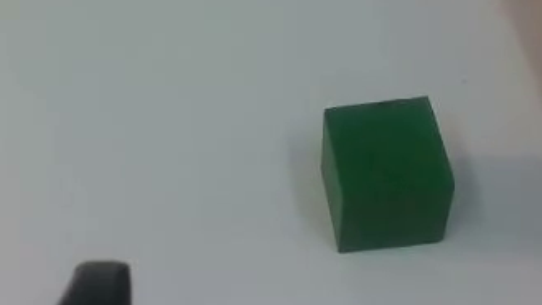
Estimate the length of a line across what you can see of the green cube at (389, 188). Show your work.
Real size: about 6.6 cm
Edges: (379, 103), (396, 247)
Size in pixels = sqrt((396 - 379)^2 + (247 - 103)^2) = 145 px
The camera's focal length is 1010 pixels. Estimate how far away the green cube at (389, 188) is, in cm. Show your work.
Distance from the camera = focal length * real size / size in pixels = 1010 * 6.6 / 145 = 46.0 cm
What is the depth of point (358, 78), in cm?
53.7
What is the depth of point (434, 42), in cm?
54.8
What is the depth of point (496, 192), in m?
0.484
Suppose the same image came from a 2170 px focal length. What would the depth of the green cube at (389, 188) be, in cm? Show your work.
Distance from the camera = focal length * real size / size in pixels = 2170 * 6.6 / 145 = 98.8 cm
